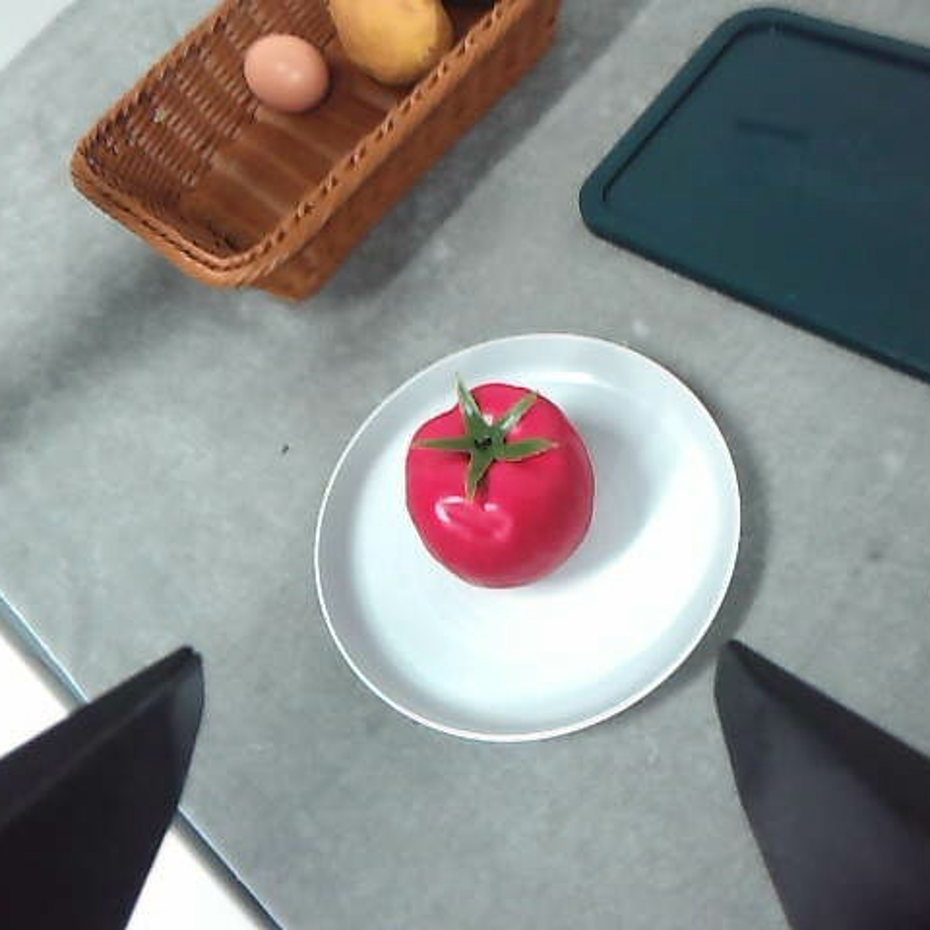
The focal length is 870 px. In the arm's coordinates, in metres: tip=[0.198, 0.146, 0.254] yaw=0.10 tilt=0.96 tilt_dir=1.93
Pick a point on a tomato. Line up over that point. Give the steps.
Tomato: at (498, 487)
Spot straight below the gripper: (683, 868)
Error right in the picture ≈ -0.045 m
Error up in the picture ≈ 0.126 m
Picture right, in the arm's axes = (cos(yaw), sin(yaw)) = (cos(0.10), sin(0.10)) = (0.995, 0.100)
Picture up, in the arm's axes = (-sin(yaw), cos(yaw)) = (-0.100, 0.995)
Move = error right × picture right + error up × picture up = -0.045 × (0.995, 0.100) + 0.126 × (-0.100, 0.995) = (-0.057, 0.121) m
New position = tip + move = (0.198, 0.146) + (-0.057, 0.121) = (0.141, 0.267) m
Distance to move = √((-0.057)² + 0.121²) = 0.134 m
Lined up already (within 0.02 m)? 0.134 ≥ 0.02, so no
